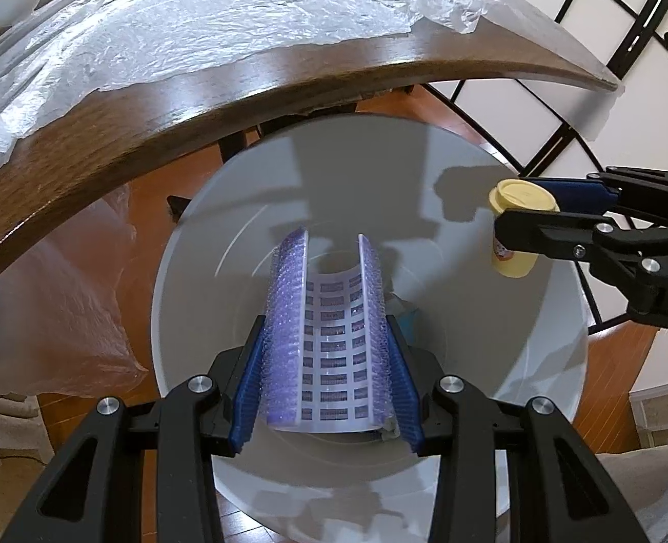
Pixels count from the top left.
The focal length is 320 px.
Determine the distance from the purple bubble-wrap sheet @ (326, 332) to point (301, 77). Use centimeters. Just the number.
9.0

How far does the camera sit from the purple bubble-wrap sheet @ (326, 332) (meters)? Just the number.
0.116

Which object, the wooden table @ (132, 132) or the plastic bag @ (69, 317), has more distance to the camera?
plastic bag

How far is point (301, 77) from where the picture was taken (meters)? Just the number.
0.088

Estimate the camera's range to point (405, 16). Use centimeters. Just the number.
11.8

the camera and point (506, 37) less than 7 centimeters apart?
Nope.

